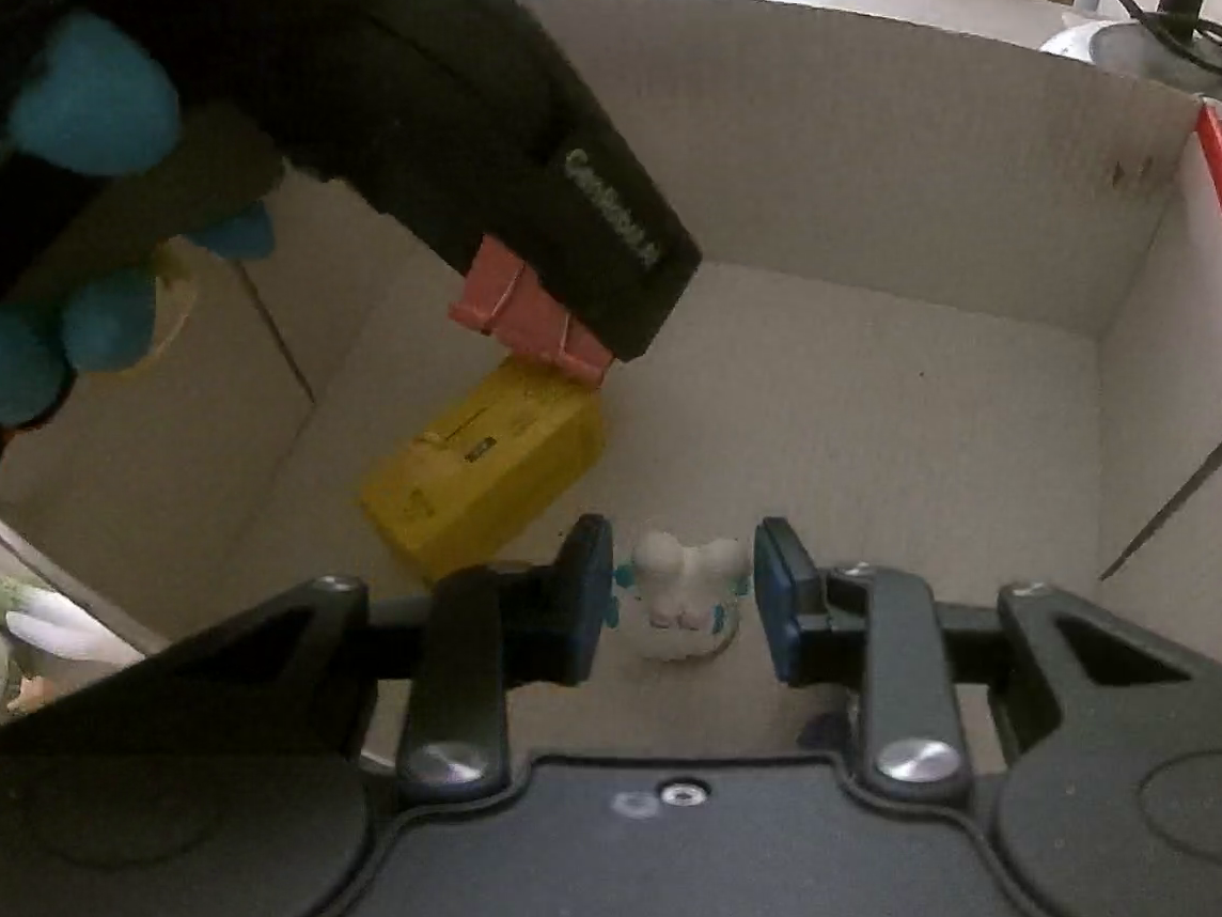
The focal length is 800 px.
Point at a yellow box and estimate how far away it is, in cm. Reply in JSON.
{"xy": [478, 463], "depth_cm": 21.2}
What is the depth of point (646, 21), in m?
0.237
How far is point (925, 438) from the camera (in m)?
0.251
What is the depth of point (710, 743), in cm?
19.2
